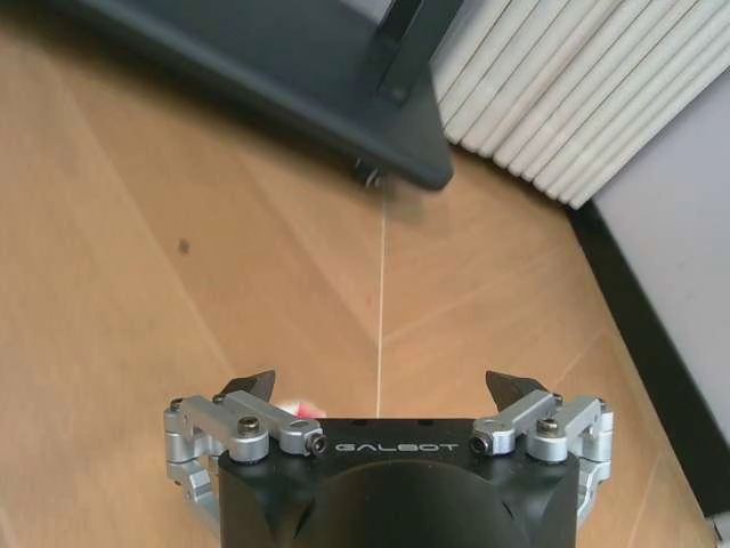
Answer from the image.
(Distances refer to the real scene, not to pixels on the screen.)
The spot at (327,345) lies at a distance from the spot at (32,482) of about 8.6 in.
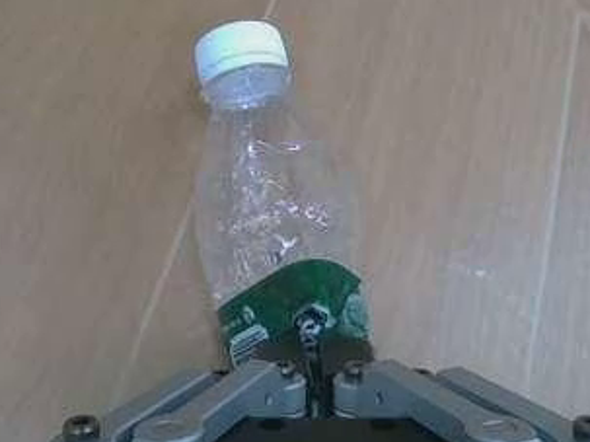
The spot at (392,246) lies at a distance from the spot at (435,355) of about 1.8 in.
